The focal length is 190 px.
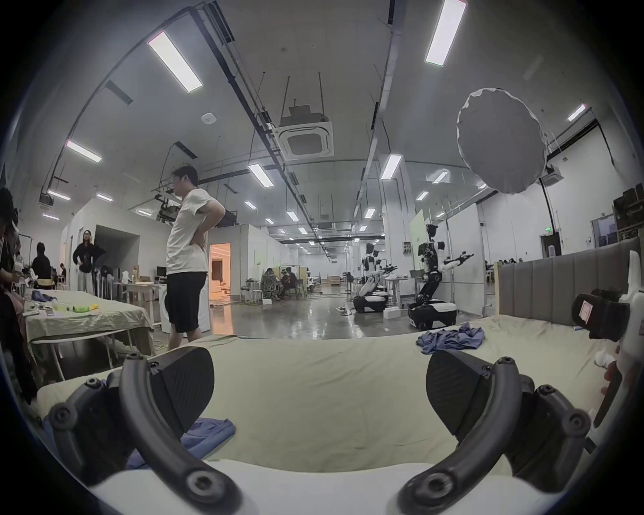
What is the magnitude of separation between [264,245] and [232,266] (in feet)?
5.122

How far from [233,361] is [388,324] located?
2.710 meters

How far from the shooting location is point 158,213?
499.6 centimetres

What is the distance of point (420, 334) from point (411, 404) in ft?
2.158

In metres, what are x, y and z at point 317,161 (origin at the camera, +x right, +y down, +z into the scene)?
(-0.180, -3.577, 6.409)

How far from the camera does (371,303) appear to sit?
12.861 ft

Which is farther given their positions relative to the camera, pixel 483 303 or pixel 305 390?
pixel 483 303

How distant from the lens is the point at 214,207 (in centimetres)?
106.3

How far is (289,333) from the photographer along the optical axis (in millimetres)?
2749

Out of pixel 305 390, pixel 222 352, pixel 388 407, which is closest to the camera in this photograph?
pixel 388 407

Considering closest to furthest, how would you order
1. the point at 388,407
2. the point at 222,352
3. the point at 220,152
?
the point at 388,407 < the point at 222,352 < the point at 220,152

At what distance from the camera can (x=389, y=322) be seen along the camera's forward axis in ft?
9.808

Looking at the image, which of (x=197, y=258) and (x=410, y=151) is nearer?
(x=197, y=258)

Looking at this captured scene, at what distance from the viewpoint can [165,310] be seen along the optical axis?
208.1 centimetres

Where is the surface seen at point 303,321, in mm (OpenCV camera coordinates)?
(-367, 1223, 3542)

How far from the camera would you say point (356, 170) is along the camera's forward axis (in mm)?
6747

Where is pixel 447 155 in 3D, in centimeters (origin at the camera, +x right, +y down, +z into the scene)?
(474.2, -388.8, 549.4)

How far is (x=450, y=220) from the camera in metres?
3.014

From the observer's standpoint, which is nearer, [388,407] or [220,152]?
[388,407]

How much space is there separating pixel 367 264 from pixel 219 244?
233.52 inches

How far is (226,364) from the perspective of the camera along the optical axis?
0.629 metres

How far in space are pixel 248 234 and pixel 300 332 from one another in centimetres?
527.5

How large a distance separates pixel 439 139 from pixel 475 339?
6.706 meters
